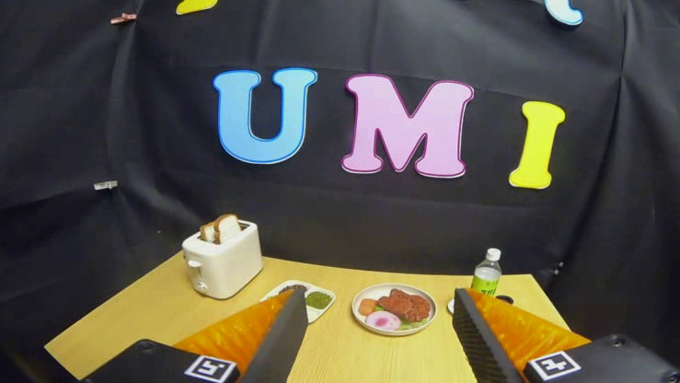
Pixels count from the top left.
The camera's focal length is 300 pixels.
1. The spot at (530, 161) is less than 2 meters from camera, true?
yep
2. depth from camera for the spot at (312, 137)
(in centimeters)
about 85 centimeters
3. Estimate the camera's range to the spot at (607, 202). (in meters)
about 0.70 meters
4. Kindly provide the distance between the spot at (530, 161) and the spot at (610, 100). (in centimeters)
about 40 centimeters
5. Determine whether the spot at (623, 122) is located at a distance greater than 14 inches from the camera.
yep
